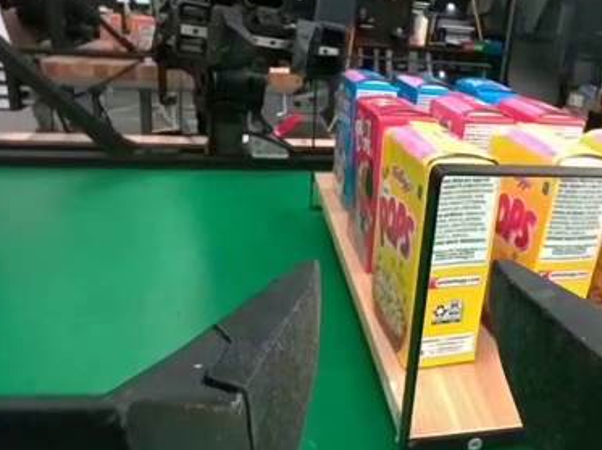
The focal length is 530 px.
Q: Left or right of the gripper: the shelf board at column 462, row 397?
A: Right for the shelf board at column 462, row 397.
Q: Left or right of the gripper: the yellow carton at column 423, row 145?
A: Right for the yellow carton at column 423, row 145.
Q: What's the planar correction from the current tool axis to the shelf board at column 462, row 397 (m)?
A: It's 0.037 meters right and 0.134 meters down in the gripper's frame.
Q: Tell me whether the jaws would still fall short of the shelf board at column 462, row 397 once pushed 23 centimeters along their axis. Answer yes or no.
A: No
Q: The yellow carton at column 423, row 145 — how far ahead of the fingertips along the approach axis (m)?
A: Approx. 0.183 meters.
